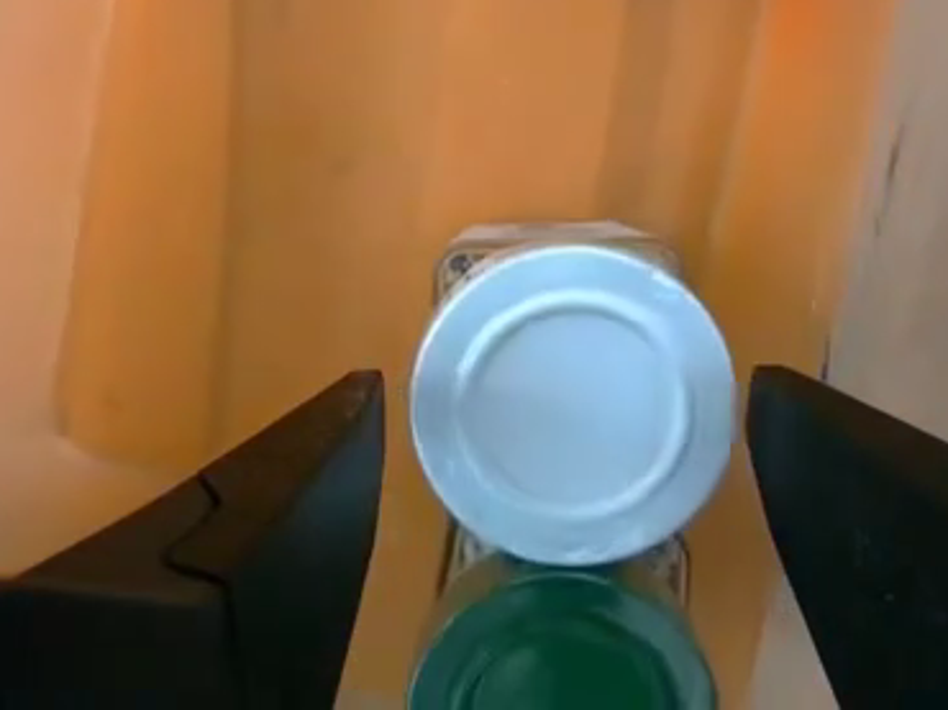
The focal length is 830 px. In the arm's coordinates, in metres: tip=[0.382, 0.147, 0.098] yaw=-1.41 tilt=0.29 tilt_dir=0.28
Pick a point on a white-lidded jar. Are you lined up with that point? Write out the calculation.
White-lidded jar: pixel (575, 398)
Going straight down, the gripper lands at: (567, 399)
Gap right in the image ≈ 0.001 m
Gap up in the image ≈ 0.001 m
Image right, in the arm's axes = (cos(yaw), sin(yaw)) = (cos(-1.41), sin(-1.41)) = (0.160, -0.987)
Image up, in the arm's axes = (-sin(yaw), cos(yaw)) = (0.987, 0.160)
Move = gap right · image right + gap up · image up = 0.001 · (0.160, -0.987) + 0.001 · (0.987, 0.160) = (0.001, -0.001) m
Target = tip + move = (0.382, 0.147) + (0.001, -0.001) = (0.383, 0.146) m
Distance to move = √(0.001² + (-0.001)²) = 0.001 m
Lined up (within 0.02 m)? 0.001 < 0.02, so yes
